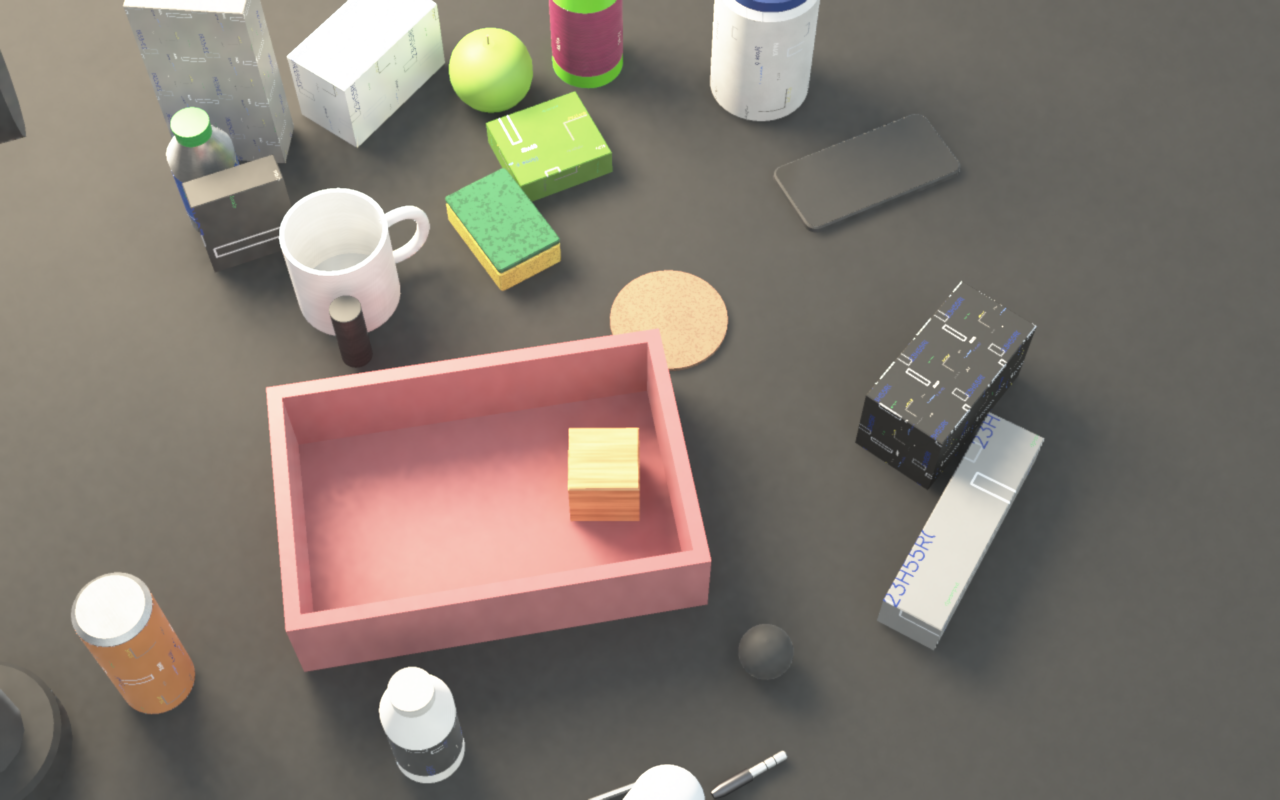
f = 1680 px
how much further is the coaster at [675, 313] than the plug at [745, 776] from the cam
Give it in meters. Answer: Behind the plug at [745, 776], at a greater camera distance, sits the coaster at [675, 313], by 0.21 m.
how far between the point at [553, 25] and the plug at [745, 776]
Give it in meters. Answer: The distance separating the point at [553, 25] and the plug at [745, 776] is roughly 0.67 m.
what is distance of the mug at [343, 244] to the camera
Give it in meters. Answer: Seen from the camera, the mug at [343, 244] lies at a depth of 1.40 m.
